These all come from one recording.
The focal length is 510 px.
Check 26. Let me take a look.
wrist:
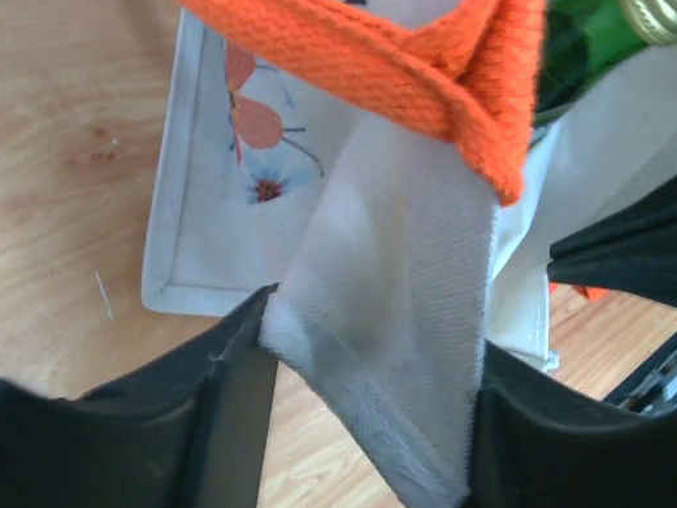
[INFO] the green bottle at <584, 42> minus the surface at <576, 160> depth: -5.9 cm
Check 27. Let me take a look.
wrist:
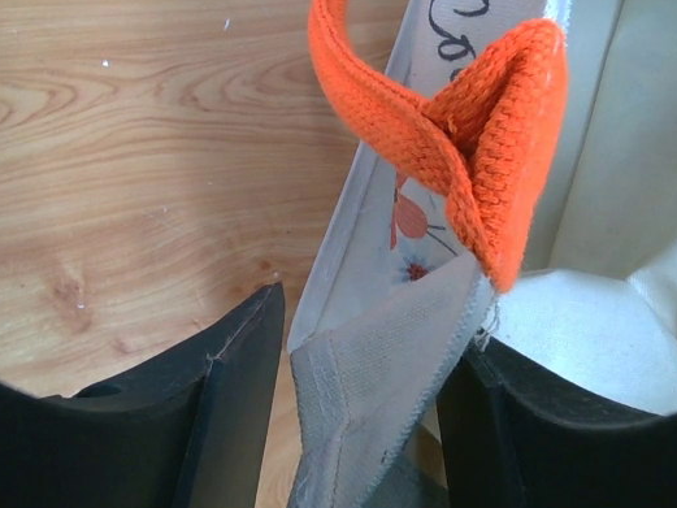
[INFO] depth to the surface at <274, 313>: 13.3 cm
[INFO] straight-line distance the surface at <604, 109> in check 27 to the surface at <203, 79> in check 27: 23.1 cm
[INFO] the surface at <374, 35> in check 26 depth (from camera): 8.0 cm
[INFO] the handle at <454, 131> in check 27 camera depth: 8.7 cm
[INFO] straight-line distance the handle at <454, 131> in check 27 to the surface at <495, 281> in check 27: 2.7 cm
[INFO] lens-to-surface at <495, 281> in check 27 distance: 8.8 cm
